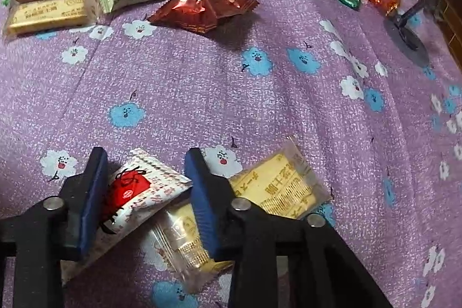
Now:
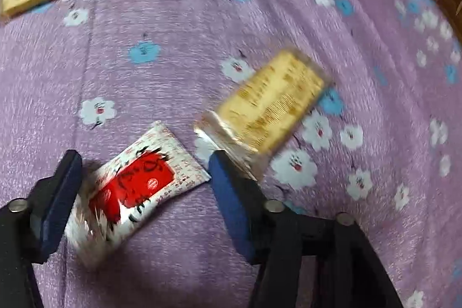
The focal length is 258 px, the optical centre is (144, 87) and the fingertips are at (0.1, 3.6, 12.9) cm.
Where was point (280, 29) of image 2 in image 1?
[289, 119]
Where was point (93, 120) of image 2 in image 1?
[52, 172]
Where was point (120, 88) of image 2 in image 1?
[88, 148]
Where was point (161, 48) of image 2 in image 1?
[145, 114]
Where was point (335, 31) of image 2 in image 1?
[354, 131]
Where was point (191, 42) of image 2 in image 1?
[181, 116]
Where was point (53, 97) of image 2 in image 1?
[24, 135]
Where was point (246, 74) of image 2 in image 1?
[231, 169]
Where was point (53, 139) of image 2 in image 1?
[11, 177]
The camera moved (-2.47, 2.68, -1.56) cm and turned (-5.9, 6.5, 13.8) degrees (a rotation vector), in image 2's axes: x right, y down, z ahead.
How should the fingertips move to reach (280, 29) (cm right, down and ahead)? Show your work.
Match in image 1: (289, 119)
Lens distortion: too large to triangulate
Depth: about 16.2 cm
Right of the camera: about 9.7 cm
Down from the camera: about -4.1 cm
From the fingertips = (right, down, depth) - fingertips = (9.7, -4.1, 16.2) - (0.1, 3.6, 12.9) = (9.6, -7.7, 3.3) cm
Is that point where the fingertips would close? no
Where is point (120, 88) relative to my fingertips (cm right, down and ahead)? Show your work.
Match in image 1: (88, 148)
Lens distortion: small
With the camera's turn undone = (88, 148) rotated by (5.9, -6.5, -13.8) degrees = (72, 137)
Parallax in y = 137 - 88 = 49 px
Pixels from centre = 137 - 87 = 50 px
Depth = (focal length * move down - pixels from centre * move ahead) / parallax = (258 * 2.68 - 50 * (-1.56)) / 49 = (691.44 - (-78)) / 49 = 769.44 / 49 = 15.7 cm
Right of the camera = (x - centre x) * depth / focal length = (120 - 144) * 15.7 / 258 = -1.5 cm
Down from the camera = (y - centre y) * depth / focal length = (88 - 87) * 15.7 / 258 = 0.1 cm
From the fingertips = (right, down, depth) - fingertips = (-1.5, 0.1, 15.7) - (0.1, 3.6, 12.9) = (-1.6, -3.5, 2.8) cm
Is that point where the fingertips would close? no
